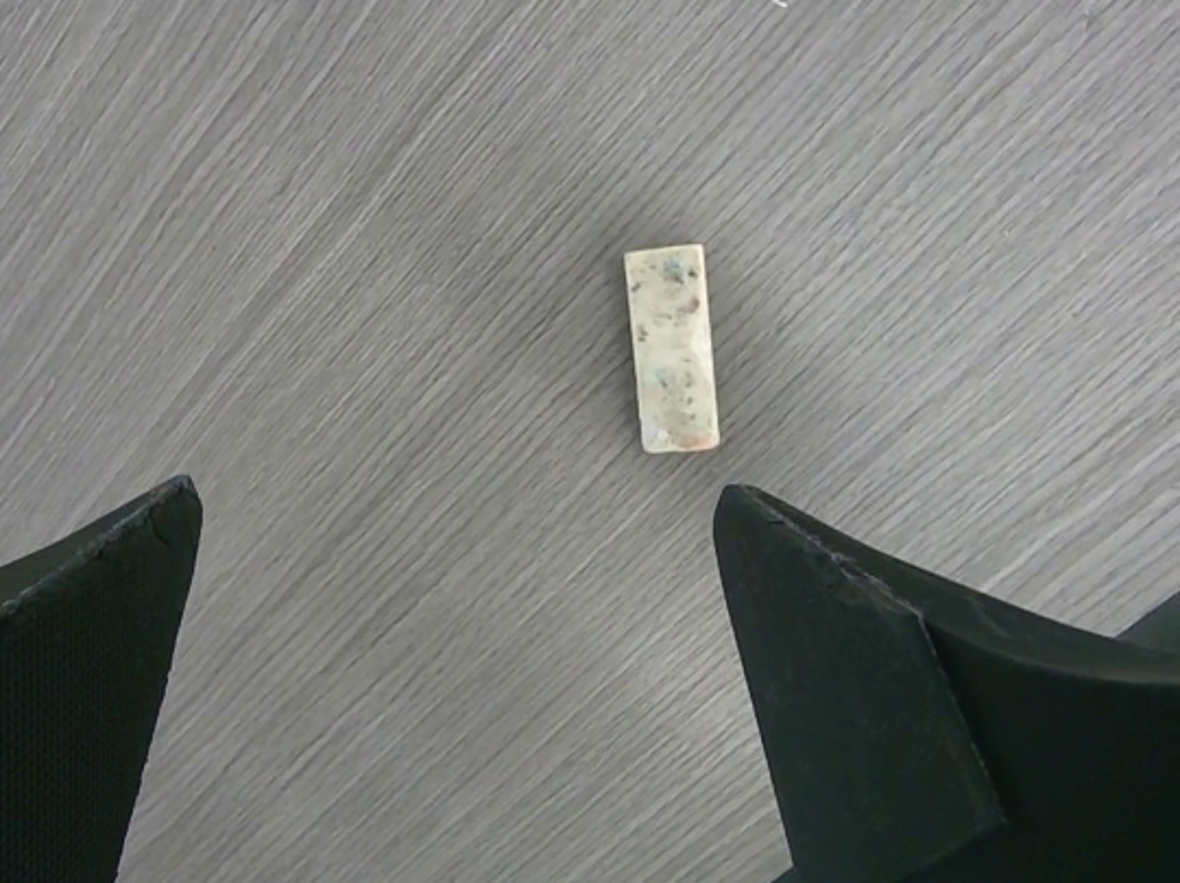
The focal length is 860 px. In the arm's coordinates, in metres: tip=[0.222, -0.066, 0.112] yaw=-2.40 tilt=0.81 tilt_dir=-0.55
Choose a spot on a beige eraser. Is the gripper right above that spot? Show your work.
Beige eraser: pixel (668, 297)
Where the gripper would land: (566, 418)
Gap right in the image ≈ 0.029 m
Gap up in the image ≈ 0.035 m
Image right, in the arm's axes = (cos(yaw), sin(yaw)) = (cos(-2.40), sin(-2.40)) = (-0.737, -0.675)
Image up, in the arm's axes = (-sin(yaw), cos(yaw)) = (0.675, -0.737)
Move = gap right × image right + gap up × image up = 0.029 × (-0.737, -0.675) + 0.035 × (0.675, -0.737) = (0.002, -0.045) m
Target = tip + move = (0.222, -0.066) + (0.002, -0.045) = (0.224, -0.111) m
Length of the move = √(0.002² + (-0.045)²) = 0.045 m
Lined up (within 0.02 m)? 0.045 ≥ 0.02, so no
